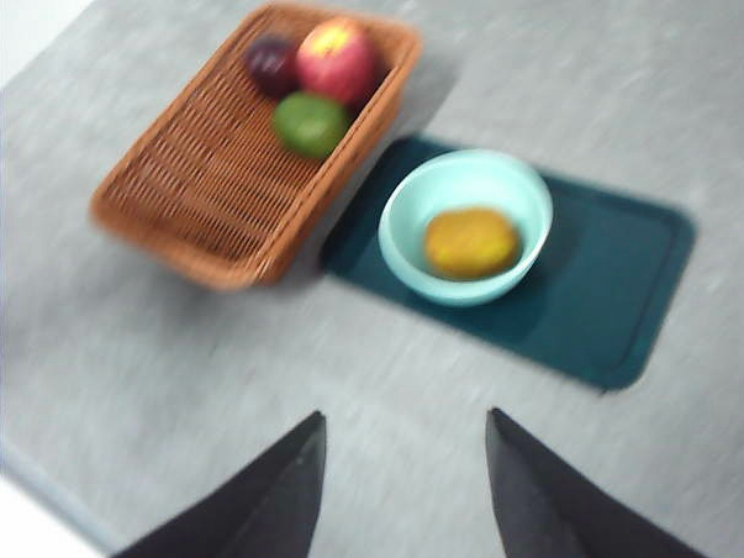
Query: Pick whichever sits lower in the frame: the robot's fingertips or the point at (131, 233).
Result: the robot's fingertips
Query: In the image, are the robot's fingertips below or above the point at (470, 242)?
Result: below
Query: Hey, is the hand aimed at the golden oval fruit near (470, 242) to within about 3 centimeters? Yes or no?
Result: no
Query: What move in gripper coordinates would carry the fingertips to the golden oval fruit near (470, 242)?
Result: right 4.8 centimeters, down 3.7 centimeters, forward 28.1 centimeters
